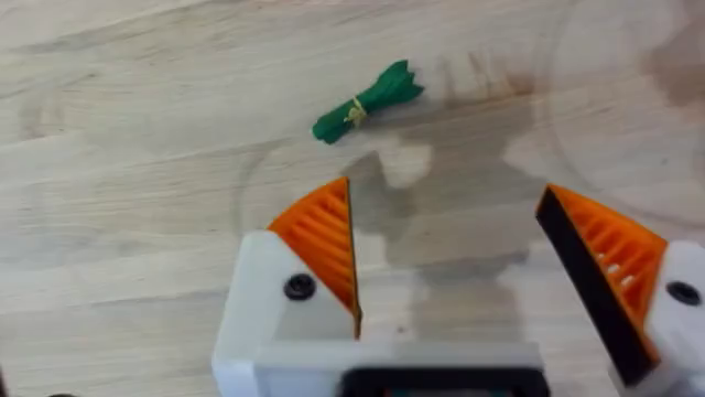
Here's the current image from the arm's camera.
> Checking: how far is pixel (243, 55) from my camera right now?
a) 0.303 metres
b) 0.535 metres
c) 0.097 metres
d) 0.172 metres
a
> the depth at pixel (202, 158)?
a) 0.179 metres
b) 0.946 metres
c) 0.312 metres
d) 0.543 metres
c
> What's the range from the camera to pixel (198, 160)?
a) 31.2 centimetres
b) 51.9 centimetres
a
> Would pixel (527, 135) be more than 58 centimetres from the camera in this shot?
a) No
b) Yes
a
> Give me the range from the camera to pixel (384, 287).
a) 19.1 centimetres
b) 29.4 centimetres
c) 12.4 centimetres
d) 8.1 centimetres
b
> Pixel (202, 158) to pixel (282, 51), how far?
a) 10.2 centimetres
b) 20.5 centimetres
a
